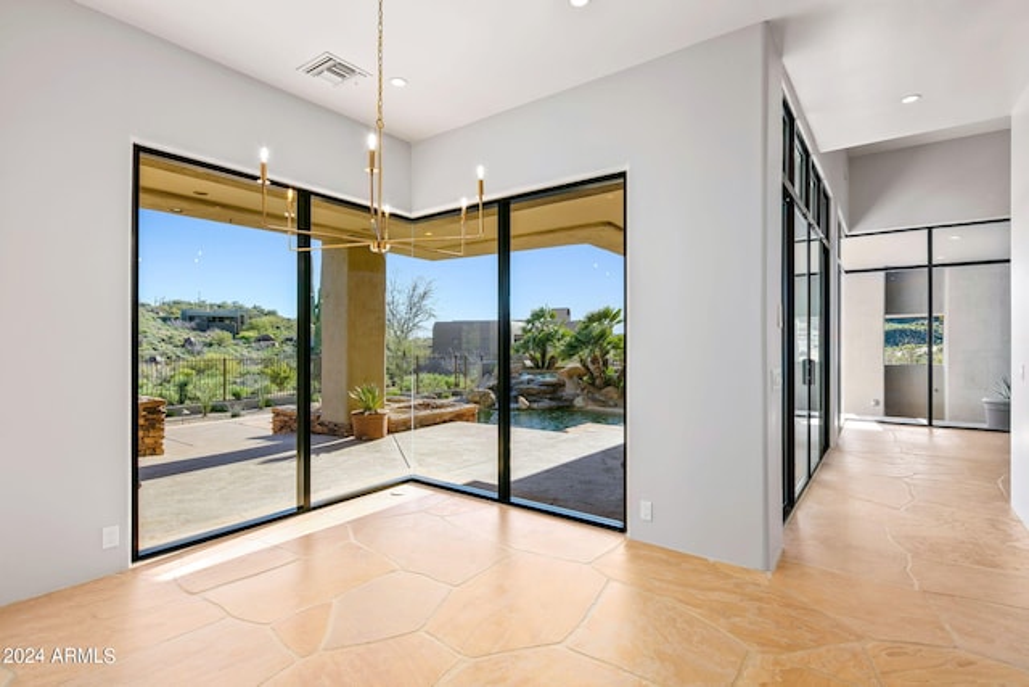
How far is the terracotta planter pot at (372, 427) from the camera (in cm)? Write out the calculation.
Edges: (351, 424), (388, 424)
Real size ≈ 35.2 cm
Size in the image = 388 - 351 = 37 px
Focal length ≈ 510 px
Distance = focal length * real size / size in the image = 510 * 35.2 / 37 = 485.2 cm
